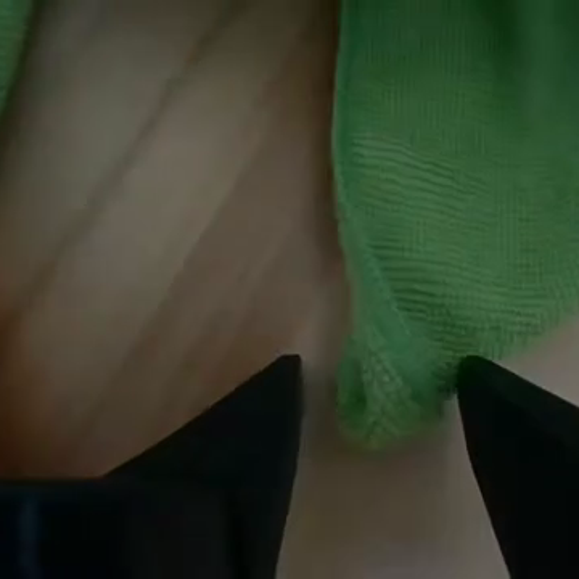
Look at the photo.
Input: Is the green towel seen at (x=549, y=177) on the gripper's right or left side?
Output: right
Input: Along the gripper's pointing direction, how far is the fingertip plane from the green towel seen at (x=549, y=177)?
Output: 2.4 centimetres
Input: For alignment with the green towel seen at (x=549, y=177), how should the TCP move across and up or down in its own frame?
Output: right by 3.7 centimetres and up by 4.0 centimetres
